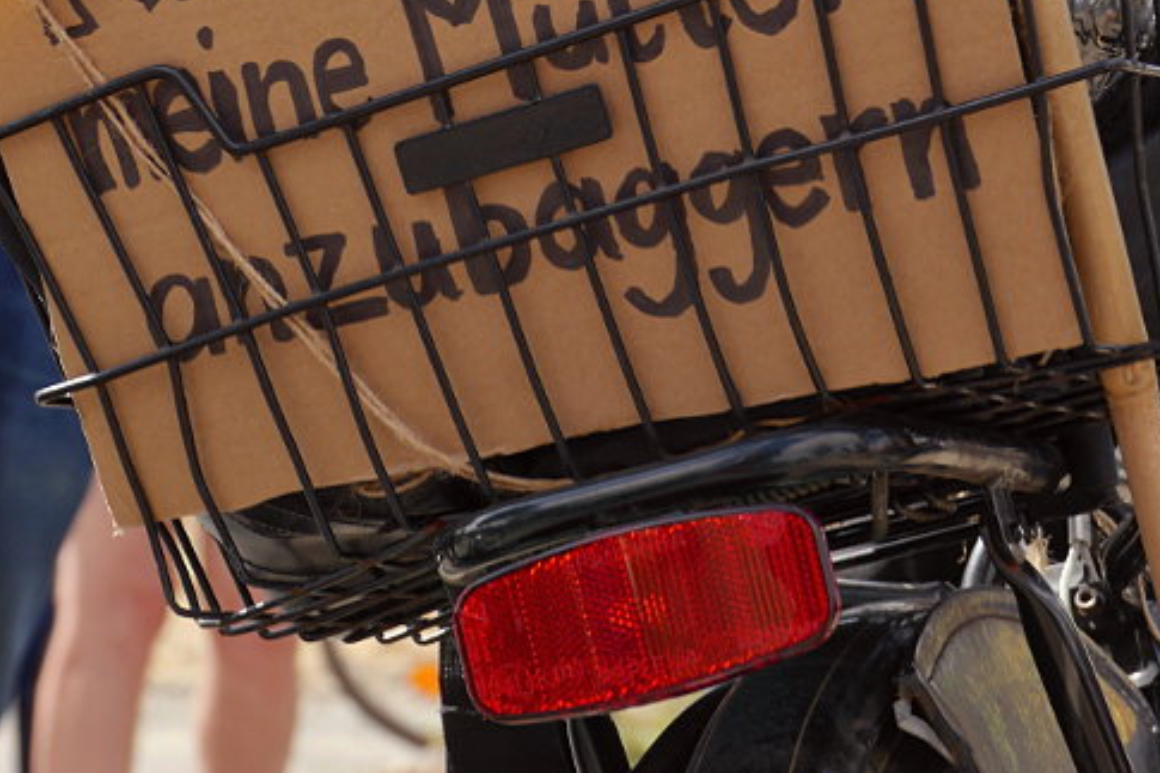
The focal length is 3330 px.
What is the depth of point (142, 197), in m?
0.975
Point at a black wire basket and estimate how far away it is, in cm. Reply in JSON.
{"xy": [1151, 80], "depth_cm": 100.0}
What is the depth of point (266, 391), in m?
0.966
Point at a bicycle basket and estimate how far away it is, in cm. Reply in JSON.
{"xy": [651, 149], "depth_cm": 93.6}
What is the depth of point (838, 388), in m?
0.941
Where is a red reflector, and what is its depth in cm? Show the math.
Pixel: (644, 613)
Endpoints: (462, 656), (831, 565)
Size in the image = √((831 − 462)² + (656 − 565)²) = 380 px
Real size ≈ 10.6 cm
Depth = focal length × real size ÷ size in the image = 3330 × 10.6 ÷ 380 = 92.9 cm
